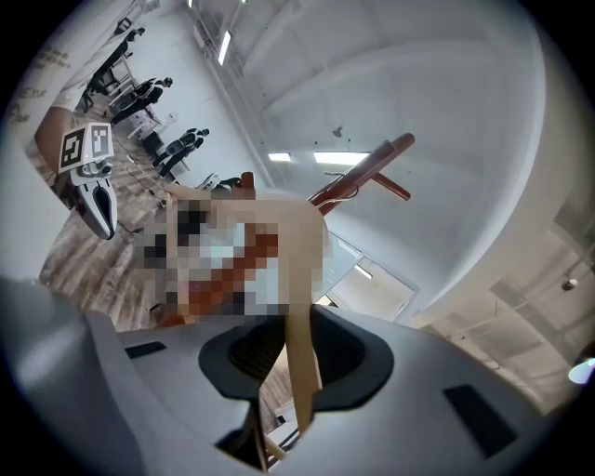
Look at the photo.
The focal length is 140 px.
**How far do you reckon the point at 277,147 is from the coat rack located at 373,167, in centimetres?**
485.8 cm

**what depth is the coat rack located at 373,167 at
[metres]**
0.210 m

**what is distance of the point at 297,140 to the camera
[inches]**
133.3 in

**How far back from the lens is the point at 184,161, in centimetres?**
335.4 cm

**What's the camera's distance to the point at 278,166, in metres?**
4.743 m

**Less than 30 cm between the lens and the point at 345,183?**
Yes

